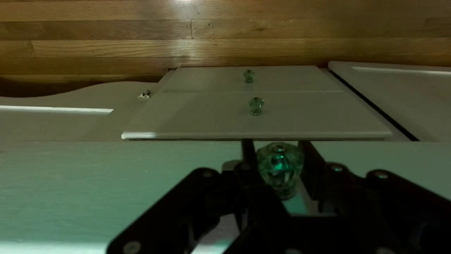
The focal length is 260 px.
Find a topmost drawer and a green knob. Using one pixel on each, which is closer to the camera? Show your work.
Topmost drawer: pixel (276, 78), depth ~ 70.9 cm
Green knob: pixel (257, 101), depth ~ 48.3 cm
Depths: 48.3 < 70.9
Closer to the camera: green knob
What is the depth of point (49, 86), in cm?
93.9
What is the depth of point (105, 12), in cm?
81.8
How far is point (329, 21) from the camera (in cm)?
80.3
